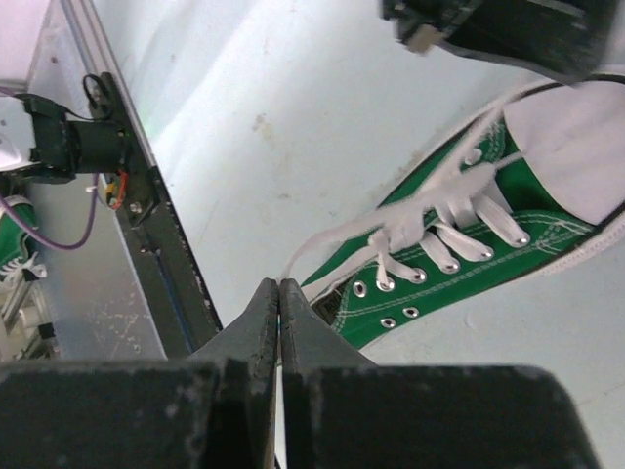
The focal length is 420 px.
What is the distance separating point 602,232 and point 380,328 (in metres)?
0.120

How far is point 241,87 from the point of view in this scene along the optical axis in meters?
0.380

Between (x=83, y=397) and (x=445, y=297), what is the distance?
21.9 centimetres

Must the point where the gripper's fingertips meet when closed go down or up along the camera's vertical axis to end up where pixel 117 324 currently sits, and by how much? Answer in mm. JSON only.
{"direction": "down", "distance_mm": 114}

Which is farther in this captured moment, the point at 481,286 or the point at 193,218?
the point at 193,218

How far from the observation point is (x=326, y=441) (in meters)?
0.031

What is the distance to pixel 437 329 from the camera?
0.289 metres

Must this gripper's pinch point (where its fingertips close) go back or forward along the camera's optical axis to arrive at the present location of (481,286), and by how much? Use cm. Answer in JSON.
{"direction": "forward", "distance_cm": 7.8}

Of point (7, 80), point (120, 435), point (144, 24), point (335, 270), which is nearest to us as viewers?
point (120, 435)

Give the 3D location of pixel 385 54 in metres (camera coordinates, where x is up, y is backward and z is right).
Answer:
(0.122, -0.288, 0.049)

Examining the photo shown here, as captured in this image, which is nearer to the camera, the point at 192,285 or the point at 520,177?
the point at 520,177

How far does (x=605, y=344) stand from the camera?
23.1 cm

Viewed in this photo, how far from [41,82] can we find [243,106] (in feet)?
1.708

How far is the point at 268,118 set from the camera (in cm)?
36.3

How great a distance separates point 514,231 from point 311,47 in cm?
21.2

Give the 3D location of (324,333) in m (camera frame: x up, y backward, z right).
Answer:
(-0.022, -0.094, 0.003)

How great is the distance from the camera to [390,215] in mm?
236

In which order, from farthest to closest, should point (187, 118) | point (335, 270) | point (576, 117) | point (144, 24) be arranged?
point (144, 24)
point (187, 118)
point (335, 270)
point (576, 117)

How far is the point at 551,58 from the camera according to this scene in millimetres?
163

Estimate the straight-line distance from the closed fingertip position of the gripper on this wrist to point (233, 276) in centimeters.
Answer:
28.0

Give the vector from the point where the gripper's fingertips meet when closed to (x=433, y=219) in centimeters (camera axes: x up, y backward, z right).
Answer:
(2.6, -7.1, 7.3)

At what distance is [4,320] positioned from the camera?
948 mm

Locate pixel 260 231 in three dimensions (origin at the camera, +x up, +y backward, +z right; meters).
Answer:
(0.003, -0.386, -0.049)

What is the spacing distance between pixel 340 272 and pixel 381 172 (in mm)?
86

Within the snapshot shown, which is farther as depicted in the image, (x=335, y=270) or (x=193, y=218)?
(x=193, y=218)

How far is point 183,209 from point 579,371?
381 millimetres

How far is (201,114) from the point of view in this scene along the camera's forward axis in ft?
1.380
